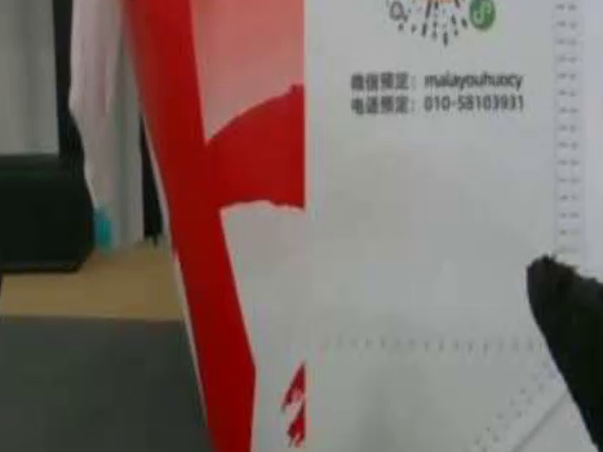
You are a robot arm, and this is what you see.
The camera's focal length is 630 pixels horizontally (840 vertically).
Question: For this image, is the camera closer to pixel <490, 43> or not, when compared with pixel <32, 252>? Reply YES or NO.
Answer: YES

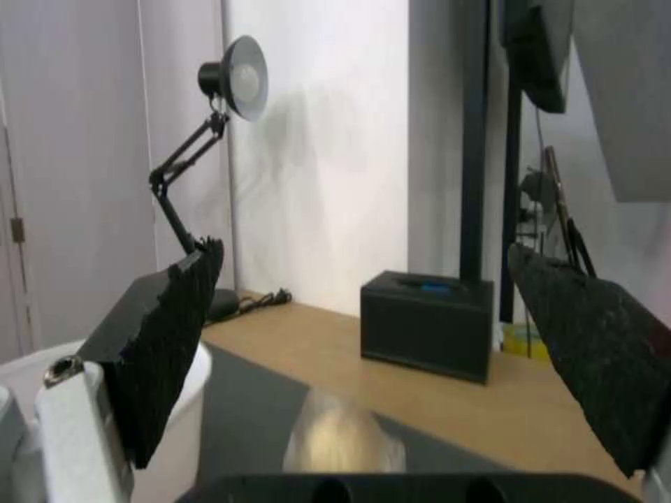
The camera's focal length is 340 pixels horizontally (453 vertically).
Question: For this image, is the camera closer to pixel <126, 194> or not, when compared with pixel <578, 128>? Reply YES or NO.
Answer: YES

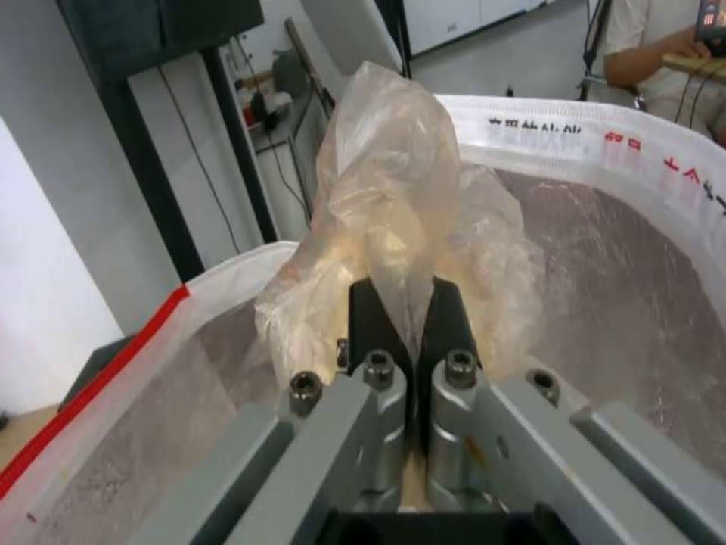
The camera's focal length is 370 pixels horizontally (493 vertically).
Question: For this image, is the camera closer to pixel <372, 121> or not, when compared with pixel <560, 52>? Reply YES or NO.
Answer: YES

